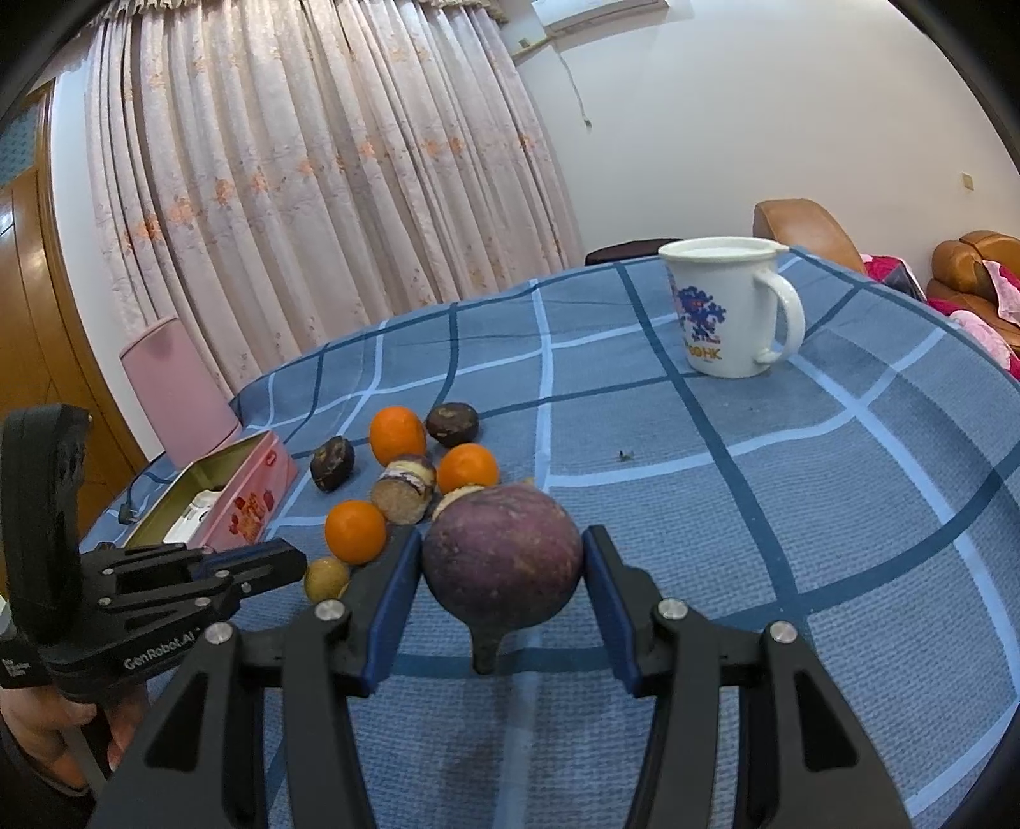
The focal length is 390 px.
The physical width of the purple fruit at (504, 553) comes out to 4.5 cm.
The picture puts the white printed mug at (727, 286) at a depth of 21.4 cm.
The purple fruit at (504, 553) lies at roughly 9.9 cm from the camera.
